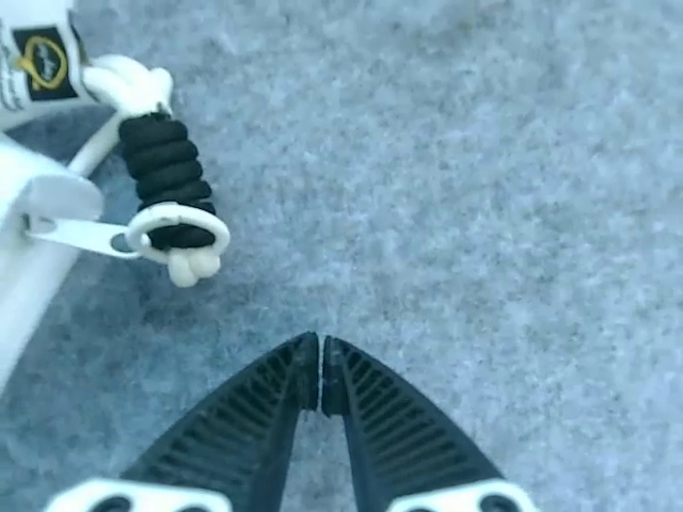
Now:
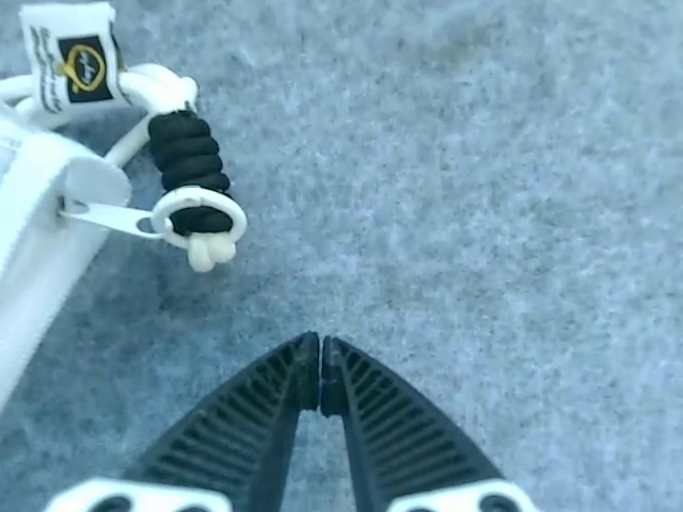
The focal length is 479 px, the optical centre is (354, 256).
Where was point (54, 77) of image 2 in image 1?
[12, 72]
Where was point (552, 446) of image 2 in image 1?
[552, 460]
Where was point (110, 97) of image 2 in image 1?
[74, 95]
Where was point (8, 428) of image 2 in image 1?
out of view
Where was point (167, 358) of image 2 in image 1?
[152, 374]
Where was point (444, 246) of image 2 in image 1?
[443, 254]
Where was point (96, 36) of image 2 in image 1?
[54, 28]
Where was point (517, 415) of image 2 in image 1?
[516, 429]
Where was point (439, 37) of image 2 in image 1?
[437, 20]
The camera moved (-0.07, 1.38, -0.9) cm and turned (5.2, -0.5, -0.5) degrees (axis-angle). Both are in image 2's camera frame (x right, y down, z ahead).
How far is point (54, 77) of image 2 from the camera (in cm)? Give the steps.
Match in image 1: (12, 72)
Lens distortion: small
With the camera's turn undone = (12, 72) rotated by (-5.2, 0.5, 0.5) degrees = (30, 118)
Parallax in y = 118 - 77 = 41 px
Pixels from centre = 118 - 256 = -138 px
Depth = (focal length · move down - pixels from centre · move ahead) / parallax = (479 · 1.38 - (-138) · (-0.9)) / 41 = (661.02 - 124.2) / 41 = 536.82 / 41 = 13.1 cm
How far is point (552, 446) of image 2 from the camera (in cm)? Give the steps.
Match in image 1: (552, 460)
Lens distortion: small
With the camera's turn undone = (552, 460) rotated by (-5.2, 0.5, 0.5) degrees = (564, 516)
Parallax in y = 516 - 446 = 70 px
Pixels from centre = 516 - 256 = 260 px
Depth = (focal length · move down - pixels from centre · move ahead) / parallax = (479 · 1.38 - 260 · (-0.9)) / 70 = (661.02 - (-234)) / 70 = 895.02 / 70 = 12.8 cm
